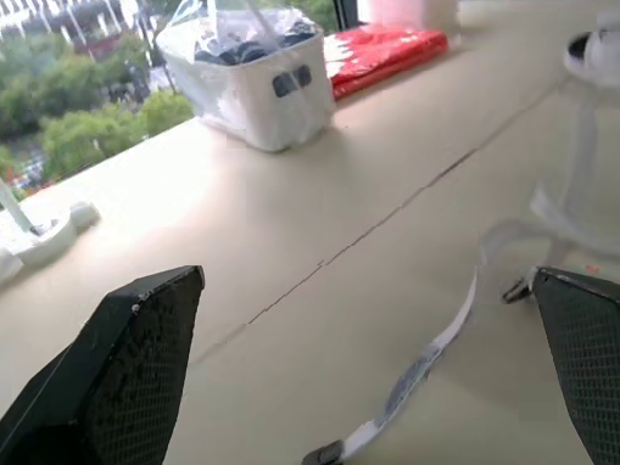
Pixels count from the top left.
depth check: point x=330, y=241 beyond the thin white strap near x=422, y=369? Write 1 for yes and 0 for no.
1

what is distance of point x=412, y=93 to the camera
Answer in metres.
0.501

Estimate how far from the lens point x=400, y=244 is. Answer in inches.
11.0

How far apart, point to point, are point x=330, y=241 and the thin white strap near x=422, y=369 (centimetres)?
11.9

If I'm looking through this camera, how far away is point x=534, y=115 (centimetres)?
37.1

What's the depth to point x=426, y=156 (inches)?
14.5

